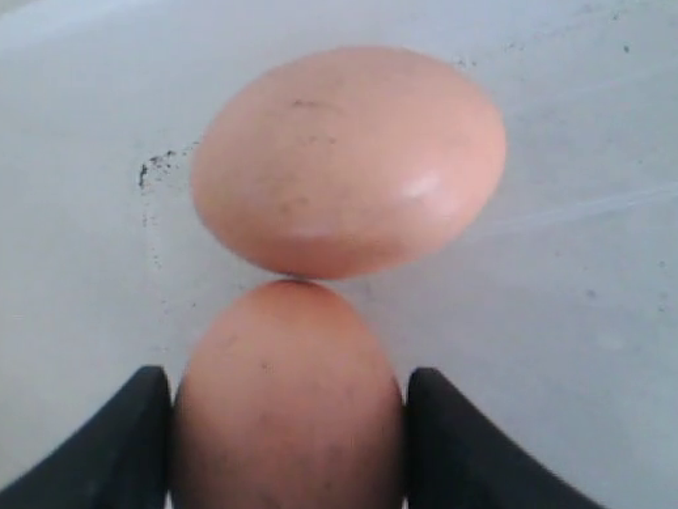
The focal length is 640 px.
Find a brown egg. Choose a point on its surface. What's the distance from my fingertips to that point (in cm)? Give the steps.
Where the fingertips would meet: at (291, 413), depth: about 12.0 cm
Brown egg: at (288, 459), depth: about 9.5 cm
Ahead = object depth - fingertip depth = 9.5 - 12.0 = -2.5 cm
Right of the fingertips: about 0.0 cm
Down from the fingertips: about 0.0 cm
Total distance = sqrt(ahead^2 + right^2 + down^2) = sqrt((-2.5)^2 + 0.0^2 + 0.0^2) = 2.5 cm
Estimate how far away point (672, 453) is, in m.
0.12
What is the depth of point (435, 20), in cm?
14.2
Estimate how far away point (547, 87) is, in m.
0.13
